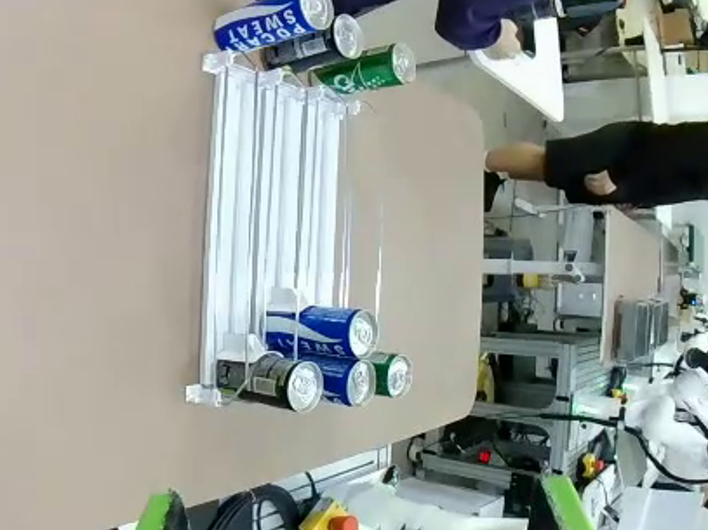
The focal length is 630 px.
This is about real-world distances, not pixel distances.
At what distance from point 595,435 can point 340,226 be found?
2062mm

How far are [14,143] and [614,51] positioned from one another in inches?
165.91

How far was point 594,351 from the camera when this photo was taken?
2.468 meters

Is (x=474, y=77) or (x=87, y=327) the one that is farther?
(x=474, y=77)

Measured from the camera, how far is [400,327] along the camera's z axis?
0.979 metres

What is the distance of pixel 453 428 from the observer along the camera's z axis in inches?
109.96

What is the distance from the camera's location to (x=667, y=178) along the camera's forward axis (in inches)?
87.13

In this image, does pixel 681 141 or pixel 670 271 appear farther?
pixel 670 271

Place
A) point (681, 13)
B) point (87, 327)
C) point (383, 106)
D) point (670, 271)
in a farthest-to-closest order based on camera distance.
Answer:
point (681, 13) > point (670, 271) > point (383, 106) > point (87, 327)

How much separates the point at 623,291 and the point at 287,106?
6.553ft

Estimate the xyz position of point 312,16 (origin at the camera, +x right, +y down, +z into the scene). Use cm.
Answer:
(-3.9, -25.4, 60.9)

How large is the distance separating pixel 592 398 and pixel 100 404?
2336mm

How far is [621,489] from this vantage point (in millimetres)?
2586

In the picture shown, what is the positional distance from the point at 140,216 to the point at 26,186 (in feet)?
0.413

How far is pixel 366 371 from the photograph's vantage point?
0.668m

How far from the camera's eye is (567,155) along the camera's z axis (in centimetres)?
251.8

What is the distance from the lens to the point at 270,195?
0.735 meters

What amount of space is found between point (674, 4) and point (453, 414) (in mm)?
4341

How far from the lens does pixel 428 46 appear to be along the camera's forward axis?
2806mm

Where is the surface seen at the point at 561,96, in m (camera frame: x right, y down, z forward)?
(0.574, -0.473, 1.651)

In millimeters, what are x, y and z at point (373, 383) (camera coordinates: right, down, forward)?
(22, 129, 682)

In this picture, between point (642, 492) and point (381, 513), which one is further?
point (642, 492)

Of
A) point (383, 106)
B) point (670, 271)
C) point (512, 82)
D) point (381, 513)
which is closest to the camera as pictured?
point (383, 106)
